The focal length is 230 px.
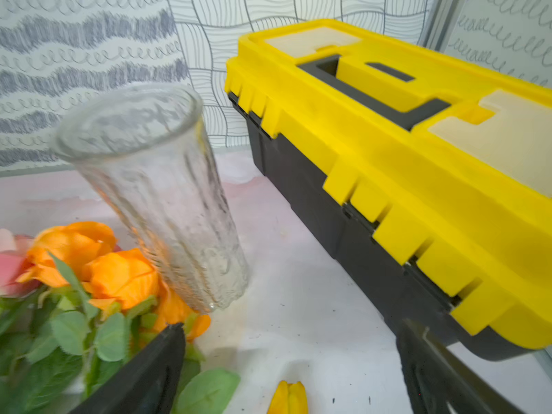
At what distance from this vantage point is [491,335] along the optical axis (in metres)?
0.112

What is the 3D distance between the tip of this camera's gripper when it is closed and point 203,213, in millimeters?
97

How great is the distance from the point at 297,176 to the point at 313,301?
131mm

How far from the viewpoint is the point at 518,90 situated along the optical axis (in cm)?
16.6

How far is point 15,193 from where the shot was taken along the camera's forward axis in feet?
1.286

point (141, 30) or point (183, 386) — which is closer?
point (183, 386)

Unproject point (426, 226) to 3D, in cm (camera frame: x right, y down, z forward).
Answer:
(8.4, 1.0, 12.4)

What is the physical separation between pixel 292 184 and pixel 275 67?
123 millimetres

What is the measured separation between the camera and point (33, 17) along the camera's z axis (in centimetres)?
30.7

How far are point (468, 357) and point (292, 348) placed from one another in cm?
16.8

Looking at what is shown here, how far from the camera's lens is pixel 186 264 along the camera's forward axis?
0.611 feet

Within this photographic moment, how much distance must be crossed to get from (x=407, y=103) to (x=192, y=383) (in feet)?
0.884

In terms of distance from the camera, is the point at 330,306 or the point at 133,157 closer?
the point at 133,157

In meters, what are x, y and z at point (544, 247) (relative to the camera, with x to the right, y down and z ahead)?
(0.113, 0.016, 0.091)

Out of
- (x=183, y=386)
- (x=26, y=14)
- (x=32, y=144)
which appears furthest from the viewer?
(x=32, y=144)

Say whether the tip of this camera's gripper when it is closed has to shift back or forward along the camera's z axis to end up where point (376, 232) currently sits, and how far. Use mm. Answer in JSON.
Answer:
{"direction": "forward", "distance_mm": 52}

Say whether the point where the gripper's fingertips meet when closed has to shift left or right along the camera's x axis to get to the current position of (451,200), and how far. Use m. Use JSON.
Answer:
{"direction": "right", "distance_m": 0.086}

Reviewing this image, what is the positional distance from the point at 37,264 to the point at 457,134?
349 millimetres

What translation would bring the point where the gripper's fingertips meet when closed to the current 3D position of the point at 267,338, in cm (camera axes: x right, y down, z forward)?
(-1.4, 7.5, 14.1)

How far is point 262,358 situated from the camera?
227mm

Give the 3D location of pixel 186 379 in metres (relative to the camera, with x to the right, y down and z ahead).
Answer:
(-0.079, 0.143, 0.214)

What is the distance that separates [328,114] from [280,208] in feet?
0.609

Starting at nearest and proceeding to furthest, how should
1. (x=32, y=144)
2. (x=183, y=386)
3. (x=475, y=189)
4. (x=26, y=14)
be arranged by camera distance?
(x=475, y=189) → (x=183, y=386) → (x=26, y=14) → (x=32, y=144)

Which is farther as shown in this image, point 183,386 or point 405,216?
point 183,386

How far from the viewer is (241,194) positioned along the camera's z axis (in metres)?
0.365

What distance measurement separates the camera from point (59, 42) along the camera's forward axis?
327 mm

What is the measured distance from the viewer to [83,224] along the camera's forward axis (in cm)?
24.0
